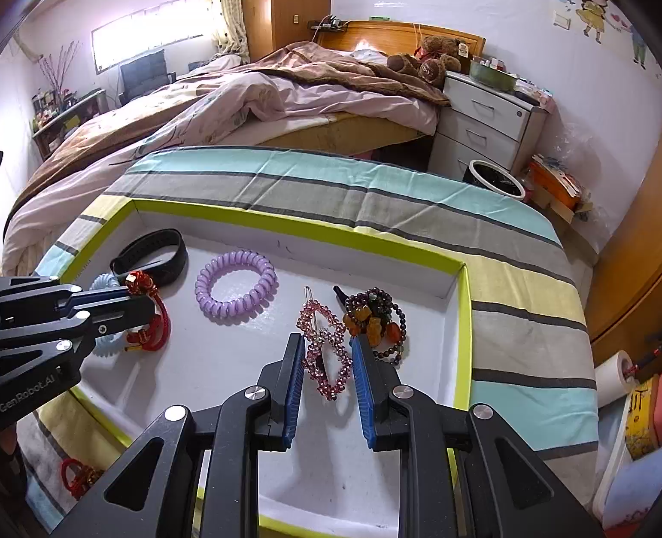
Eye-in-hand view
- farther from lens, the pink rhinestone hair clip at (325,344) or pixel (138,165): pixel (138,165)
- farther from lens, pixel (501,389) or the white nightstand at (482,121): white nightstand at (482,121)
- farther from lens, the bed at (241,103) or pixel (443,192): bed at (241,103)
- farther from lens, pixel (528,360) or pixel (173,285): pixel (173,285)
